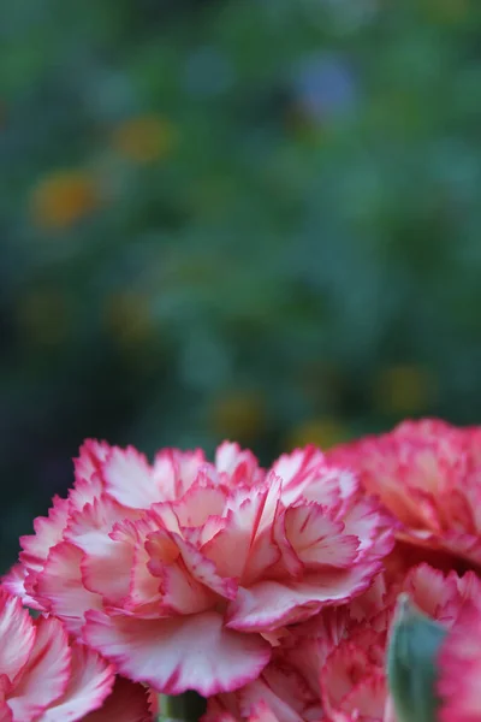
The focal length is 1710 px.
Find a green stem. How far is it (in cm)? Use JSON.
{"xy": [182, 708], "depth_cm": 27.9}
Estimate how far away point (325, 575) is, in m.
0.286
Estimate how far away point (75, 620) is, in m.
0.279
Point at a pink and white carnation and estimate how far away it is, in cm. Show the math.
Location: (200, 560)
Endpoints: (5, 581), (391, 534)
Size in pixels = √((391 − 5)² + (581 − 534)²) = 389 px
Actual size ≈ 6.4 cm
Depth = focal length × actual size ÷ size in pixels = 1710 × 6.4 ÷ 389 = 28.1 cm
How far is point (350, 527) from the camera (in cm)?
29.3
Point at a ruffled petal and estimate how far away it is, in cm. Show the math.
Location: (178, 652)
Endpoints: (87, 638), (265, 664)
Size in pixels = √((265 − 87)² + (664 − 638)²) = 180 px
Actual size ≈ 2.9 cm
Depth = focal length × actual size ÷ size in pixels = 1710 × 2.9 ÷ 180 = 27.6 cm
